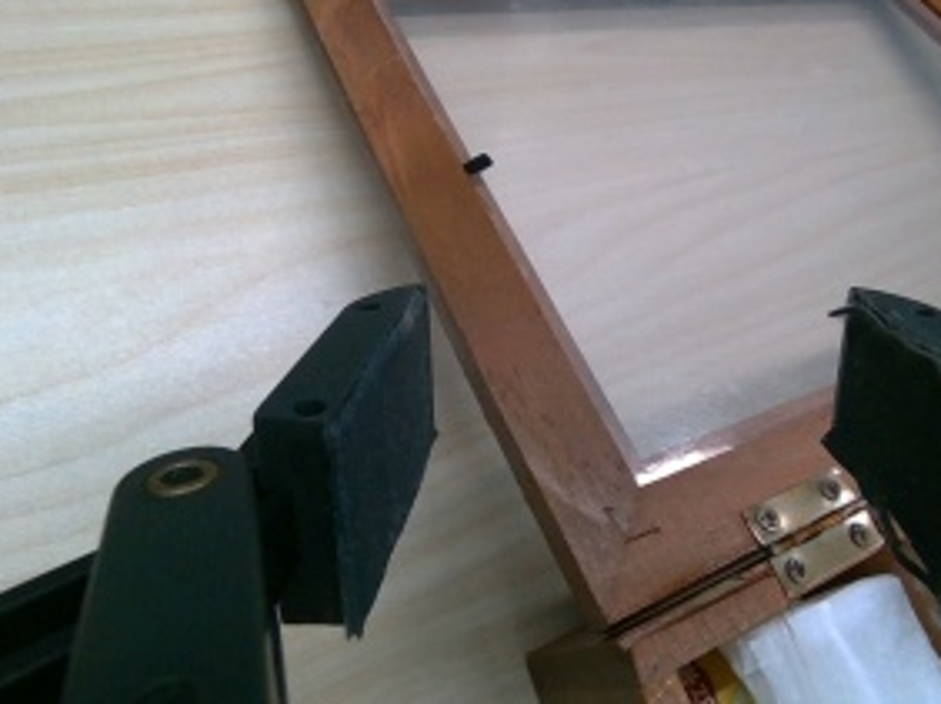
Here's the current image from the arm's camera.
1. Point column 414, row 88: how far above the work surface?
2.6 centimetres
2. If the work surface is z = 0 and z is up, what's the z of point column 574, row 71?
0.0 centimetres
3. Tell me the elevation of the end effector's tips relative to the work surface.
6.5 centimetres
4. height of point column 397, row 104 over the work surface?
2.7 centimetres
